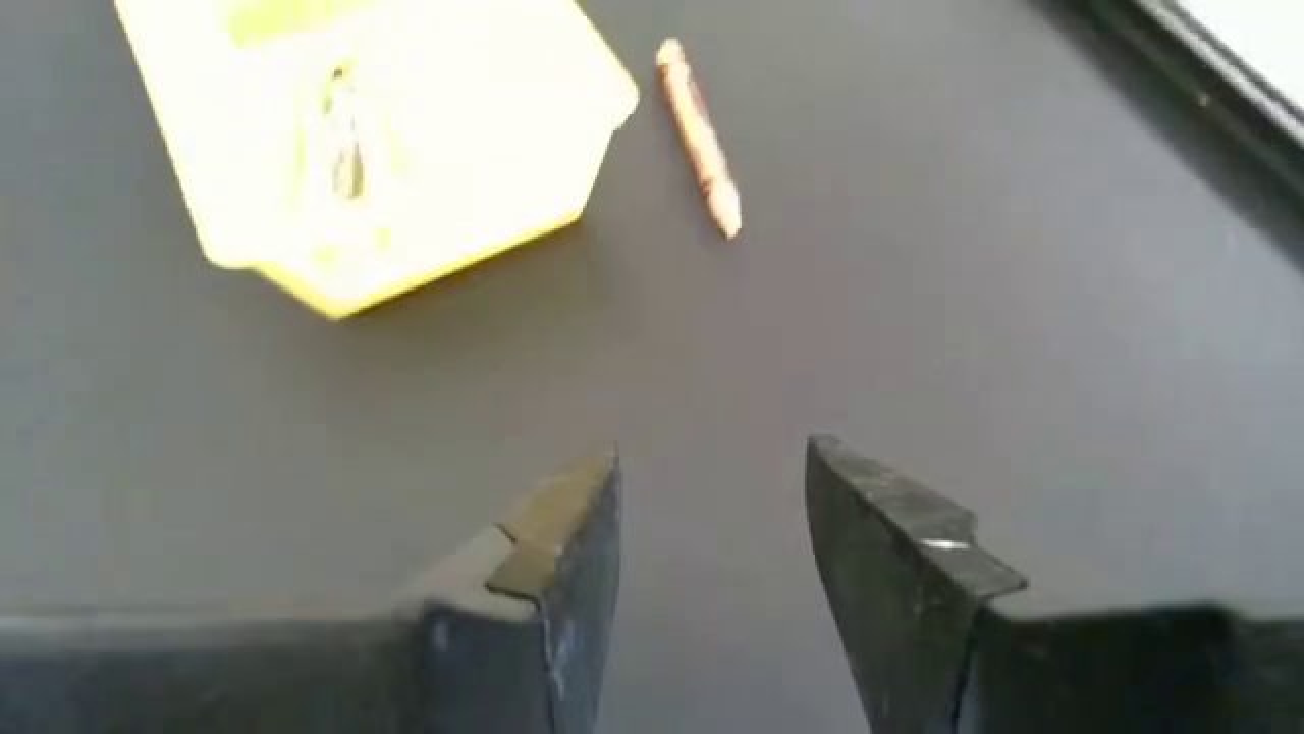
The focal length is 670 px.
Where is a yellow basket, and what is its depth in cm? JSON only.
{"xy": [388, 129], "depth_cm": 24.1}
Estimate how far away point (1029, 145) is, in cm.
27.3
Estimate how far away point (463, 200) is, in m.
0.186
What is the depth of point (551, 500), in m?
0.086
